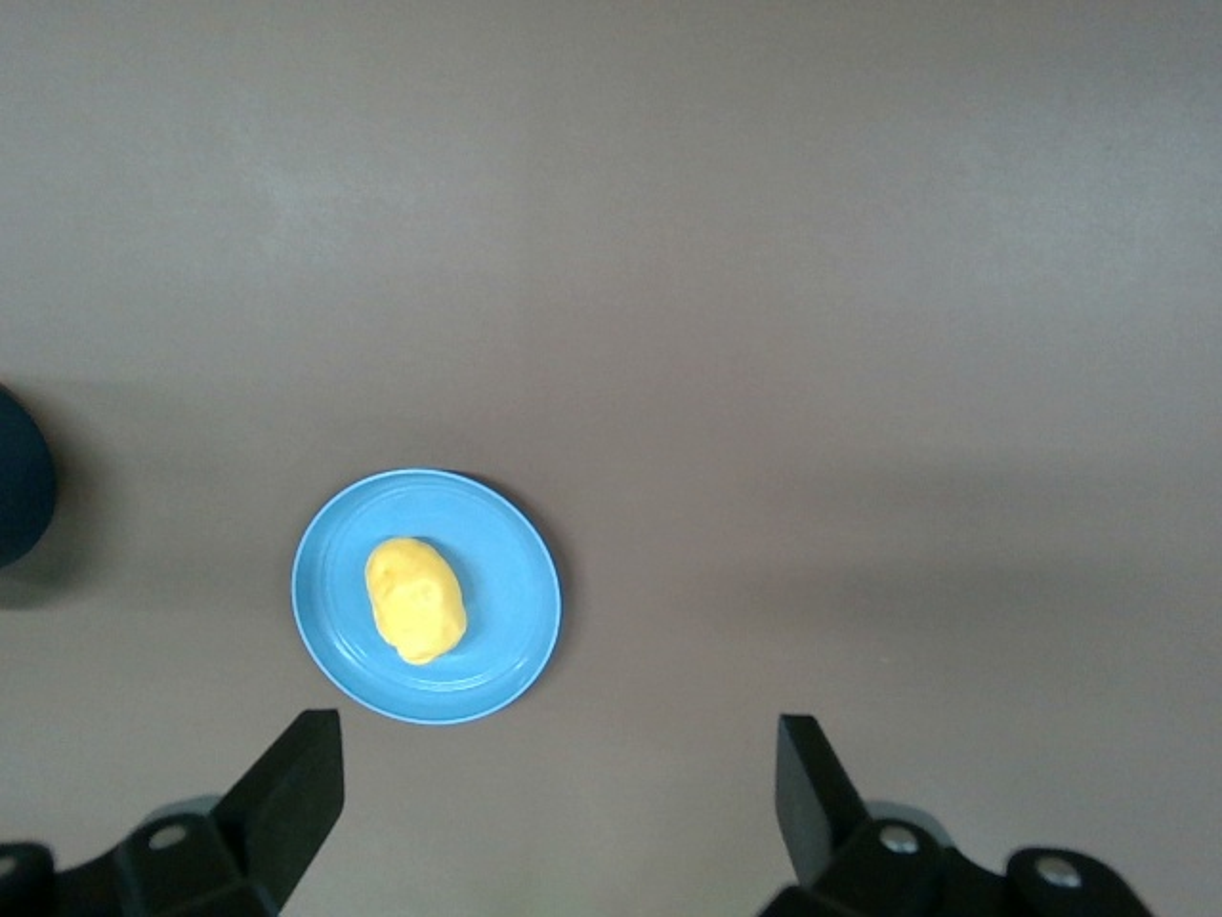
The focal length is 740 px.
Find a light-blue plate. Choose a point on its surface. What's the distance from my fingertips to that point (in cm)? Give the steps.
Where the fingertips would meet: pixel (567, 730), depth ≈ 16.4 cm
Light-blue plate: pixel (489, 543), depth ≈ 54.0 cm
Forward = object depth − fingertip depth = 54.0 − 16.4 = 37.6 cm
Right of the fingertips ≈ -8.1 cm
Down from the fingertips ≈ 0.0 cm
Distance = √(forward² + right² + down²) = √(37.6² + (-8.1)² + 0.0²) = 38.5 cm
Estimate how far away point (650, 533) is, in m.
0.544
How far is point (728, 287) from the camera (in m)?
0.507
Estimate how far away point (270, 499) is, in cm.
55.0
